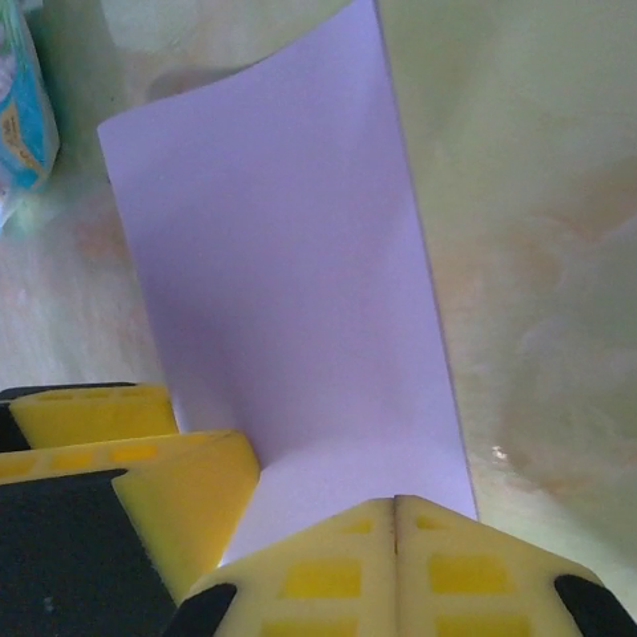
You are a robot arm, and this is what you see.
1. The paper at pixel column 262, row 182: how far in front of the fingers, along the direction the hand points, in cm? Leave out the unit.
5.9
2. Which direction and how far sideways to align the fingertips with the paper at pixel column 262, row 182, in cm? Leave out the unit. Positive means right.
-3.2
3. Determine the lateral and vertical displacement of the end effector required to align it with the teal packet at pixel column 4, row 102 in the tool frame. Give it in cm. Leave out the unit. Count right and up as positive.
-13.8, 6.6
4. Camera-to-teal packet at pixel column 4, row 102 range, in cm? Leave out the unit.
18.4
